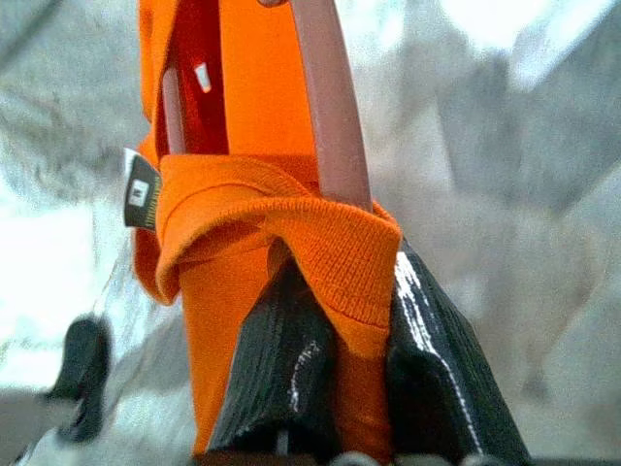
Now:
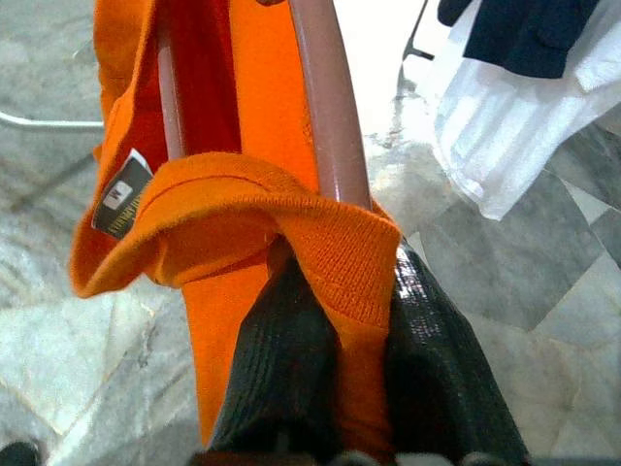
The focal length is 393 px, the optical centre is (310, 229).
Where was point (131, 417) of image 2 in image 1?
[131, 325]
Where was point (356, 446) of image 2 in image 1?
on the gripper
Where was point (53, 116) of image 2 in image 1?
out of view
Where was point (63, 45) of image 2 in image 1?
out of view
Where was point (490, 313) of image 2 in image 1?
[503, 203]
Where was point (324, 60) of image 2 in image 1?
moved
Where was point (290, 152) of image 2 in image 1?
moved
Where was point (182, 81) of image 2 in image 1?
moved
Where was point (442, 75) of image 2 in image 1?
out of view
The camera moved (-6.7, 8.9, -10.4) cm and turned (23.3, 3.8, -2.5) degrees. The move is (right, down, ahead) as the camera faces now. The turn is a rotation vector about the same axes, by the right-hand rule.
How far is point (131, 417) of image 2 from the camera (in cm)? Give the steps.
In image 1: (131, 325)
Lens distortion: small
Corrected for the turn = (131, 325) rotated by (-23.3, -3.8, 2.5) degrees = (46, 522)
Parallax in y = 522 - 417 = 105 px
Pixels from centre = 522 - 229 = 293 px
Depth = (focal length * move down - pixels from centre * move ahead) / parallax = (393 * 8.9 - 293 * (-10.4)) / 105 = (3497.7 - (-3047.2)) / 105 = 6544.9 / 105 = 62.3 cm
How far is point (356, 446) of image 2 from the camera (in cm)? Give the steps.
In image 1: it moves with the camera, so can't triangulate
Estimated depth: about 5.7 cm
